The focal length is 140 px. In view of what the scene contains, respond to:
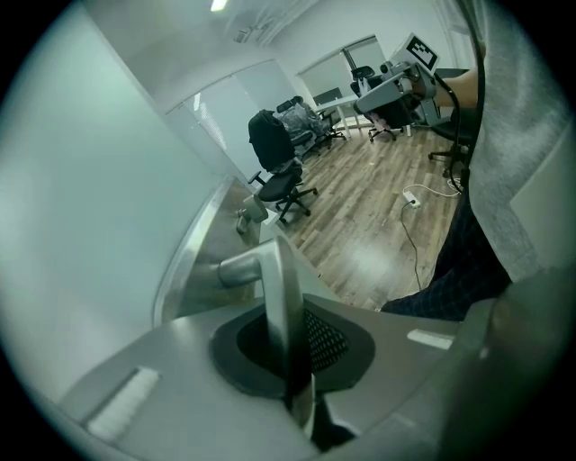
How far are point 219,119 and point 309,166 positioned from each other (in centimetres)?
189.5

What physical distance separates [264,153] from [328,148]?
163.5cm

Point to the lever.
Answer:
(274, 288)

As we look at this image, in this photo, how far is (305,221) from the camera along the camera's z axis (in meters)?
1.54

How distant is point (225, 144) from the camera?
7.075ft

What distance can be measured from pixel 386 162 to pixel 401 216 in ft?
2.96

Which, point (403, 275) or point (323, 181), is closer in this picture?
point (403, 275)

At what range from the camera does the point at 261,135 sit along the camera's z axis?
1290mm

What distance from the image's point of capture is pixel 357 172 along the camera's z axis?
1572 mm

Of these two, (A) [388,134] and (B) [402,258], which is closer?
(B) [402,258]

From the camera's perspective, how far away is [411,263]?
73.3 centimetres

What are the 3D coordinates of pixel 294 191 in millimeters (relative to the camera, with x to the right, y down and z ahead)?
(102, -514, 1890)

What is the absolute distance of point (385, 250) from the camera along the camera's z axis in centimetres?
89.3

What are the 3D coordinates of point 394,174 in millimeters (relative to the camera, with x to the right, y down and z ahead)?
(1215, -602, 1237)

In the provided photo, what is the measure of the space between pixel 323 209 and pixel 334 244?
1.610ft

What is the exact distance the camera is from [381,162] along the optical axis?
145.0 centimetres

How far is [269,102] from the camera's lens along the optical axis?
2.26 meters

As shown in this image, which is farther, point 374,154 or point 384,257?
point 374,154
